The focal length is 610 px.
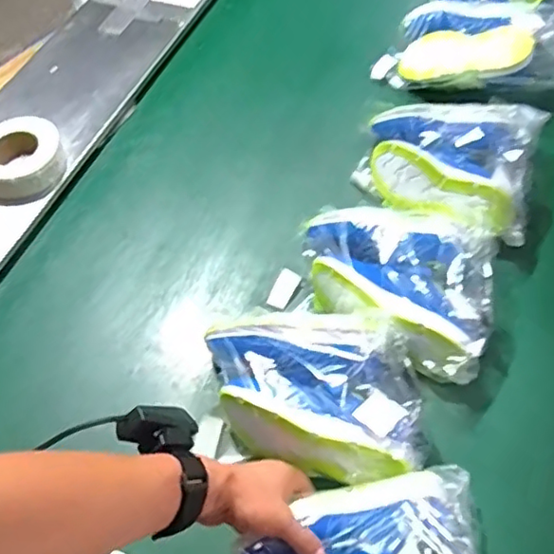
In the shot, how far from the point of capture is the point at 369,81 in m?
1.04

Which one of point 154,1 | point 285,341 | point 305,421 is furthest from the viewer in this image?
point 154,1

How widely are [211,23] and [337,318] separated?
764 mm

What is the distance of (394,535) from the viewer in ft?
1.85

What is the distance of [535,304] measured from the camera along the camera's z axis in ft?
2.59

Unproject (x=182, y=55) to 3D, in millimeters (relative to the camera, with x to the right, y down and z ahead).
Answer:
(-179, -421, 1142)

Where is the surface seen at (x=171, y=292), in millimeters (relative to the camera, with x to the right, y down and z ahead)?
(-145, 21, 832)

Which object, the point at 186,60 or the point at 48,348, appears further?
the point at 186,60

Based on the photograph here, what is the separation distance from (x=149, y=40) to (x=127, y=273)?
550 mm

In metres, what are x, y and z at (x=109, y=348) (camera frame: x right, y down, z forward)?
(-0.220, 0.094, 0.798)

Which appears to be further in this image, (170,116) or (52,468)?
(170,116)

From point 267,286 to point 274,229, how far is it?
94 mm

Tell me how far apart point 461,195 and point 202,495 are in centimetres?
52.7

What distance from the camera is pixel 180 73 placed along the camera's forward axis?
1114 mm

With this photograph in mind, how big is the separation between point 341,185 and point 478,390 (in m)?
0.36

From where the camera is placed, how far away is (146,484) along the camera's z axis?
1.470 feet

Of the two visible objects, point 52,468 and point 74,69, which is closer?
point 52,468

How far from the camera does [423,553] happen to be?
55.1cm

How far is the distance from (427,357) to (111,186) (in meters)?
0.56

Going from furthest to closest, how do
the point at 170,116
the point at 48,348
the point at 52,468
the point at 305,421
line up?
the point at 170,116
the point at 48,348
the point at 305,421
the point at 52,468

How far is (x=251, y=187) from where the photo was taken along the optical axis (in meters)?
0.93

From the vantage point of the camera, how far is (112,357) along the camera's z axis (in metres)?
0.79

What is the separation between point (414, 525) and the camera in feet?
1.86
